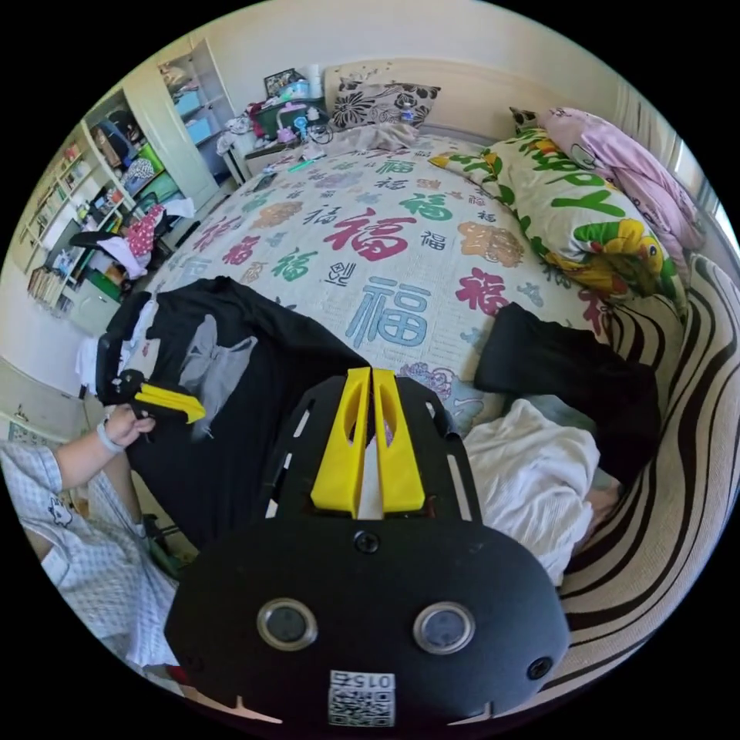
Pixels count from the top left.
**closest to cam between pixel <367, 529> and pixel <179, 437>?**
pixel <367, 529>

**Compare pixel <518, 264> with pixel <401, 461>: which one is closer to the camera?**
pixel <401, 461>

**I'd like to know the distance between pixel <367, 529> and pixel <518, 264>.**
0.595 metres

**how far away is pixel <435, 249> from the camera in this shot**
0.435 metres

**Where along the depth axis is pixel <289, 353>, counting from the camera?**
0.383 metres

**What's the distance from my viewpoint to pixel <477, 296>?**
0.385 metres

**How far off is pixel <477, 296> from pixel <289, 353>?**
0.382 metres

